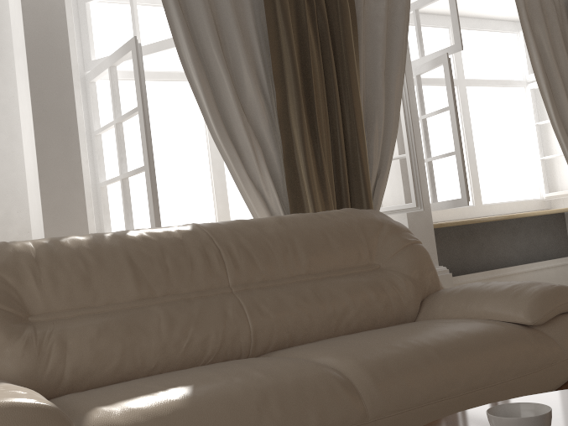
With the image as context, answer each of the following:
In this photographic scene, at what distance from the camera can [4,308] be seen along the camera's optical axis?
200 cm

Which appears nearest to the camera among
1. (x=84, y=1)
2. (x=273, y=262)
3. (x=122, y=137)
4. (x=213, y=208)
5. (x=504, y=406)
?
(x=504, y=406)

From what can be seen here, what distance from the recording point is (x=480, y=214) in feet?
17.8

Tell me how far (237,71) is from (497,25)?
3.06m

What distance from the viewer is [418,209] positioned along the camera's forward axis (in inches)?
166

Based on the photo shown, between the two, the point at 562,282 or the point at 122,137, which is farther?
the point at 562,282

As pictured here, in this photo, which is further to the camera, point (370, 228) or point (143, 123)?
point (143, 123)

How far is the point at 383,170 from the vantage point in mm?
3849

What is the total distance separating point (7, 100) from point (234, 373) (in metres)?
2.26

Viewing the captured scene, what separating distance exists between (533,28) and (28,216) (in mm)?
3232

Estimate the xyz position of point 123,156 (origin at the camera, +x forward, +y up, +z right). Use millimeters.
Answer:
(3582, 275, -778)

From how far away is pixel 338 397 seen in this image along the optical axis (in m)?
1.85

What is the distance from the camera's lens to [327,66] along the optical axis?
3643mm

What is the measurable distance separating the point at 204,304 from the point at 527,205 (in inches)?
158

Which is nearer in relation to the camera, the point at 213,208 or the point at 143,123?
the point at 143,123

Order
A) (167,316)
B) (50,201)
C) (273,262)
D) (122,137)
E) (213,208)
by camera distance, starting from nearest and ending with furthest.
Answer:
(167,316) → (273,262) → (50,201) → (122,137) → (213,208)

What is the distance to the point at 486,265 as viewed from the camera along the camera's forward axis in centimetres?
523

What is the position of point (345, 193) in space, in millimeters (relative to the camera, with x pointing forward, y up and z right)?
(3622, 96, 296)

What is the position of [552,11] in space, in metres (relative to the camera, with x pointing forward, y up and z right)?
(4.75, 1.28, 1.70)

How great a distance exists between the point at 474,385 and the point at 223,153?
1689mm

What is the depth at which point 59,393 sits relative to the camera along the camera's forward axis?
2005 millimetres

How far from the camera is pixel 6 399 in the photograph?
4.89 feet

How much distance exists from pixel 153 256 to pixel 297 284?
0.50 meters
